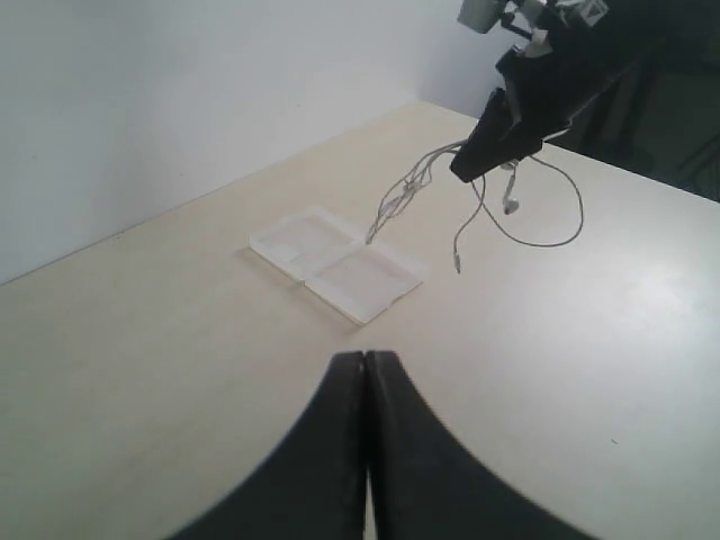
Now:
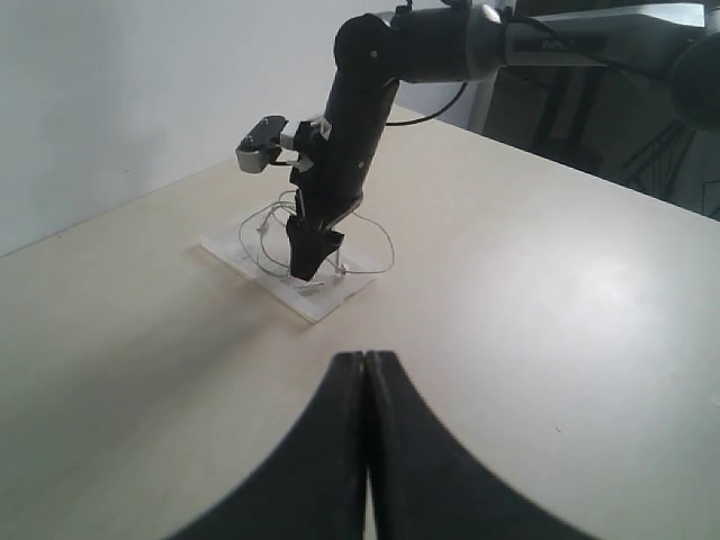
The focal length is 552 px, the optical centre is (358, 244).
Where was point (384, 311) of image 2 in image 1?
[431, 315]
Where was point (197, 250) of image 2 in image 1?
[247, 252]
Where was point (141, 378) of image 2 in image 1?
[194, 376]
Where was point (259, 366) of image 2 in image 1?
[307, 367]
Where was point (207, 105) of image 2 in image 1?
[257, 109]
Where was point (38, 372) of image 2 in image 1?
[98, 368]
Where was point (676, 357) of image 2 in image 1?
out of view
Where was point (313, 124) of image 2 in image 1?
moved
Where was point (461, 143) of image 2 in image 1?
hidden
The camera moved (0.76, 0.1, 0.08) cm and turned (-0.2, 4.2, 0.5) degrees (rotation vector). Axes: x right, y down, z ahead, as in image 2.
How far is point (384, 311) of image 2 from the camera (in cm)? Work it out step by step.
In image 1: (431, 315)
Lens distortion: small
With the camera's turn undone = (431, 315) rotated by (0.2, -4.2, -0.5) degrees = (391, 312)
Disparity in x = 391 - 384 = 7 px, too small to triangulate
Depth: about 59.0 cm
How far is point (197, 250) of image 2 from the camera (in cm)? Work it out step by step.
In image 1: (247, 252)
Lens distortion: small
With the camera's turn undone = (247, 252) rotated by (0.2, -4.2, -0.5) degrees = (204, 251)
Disparity in x = 204 - 197 = 7 px, too small to triangulate
Depth: about 64.3 cm
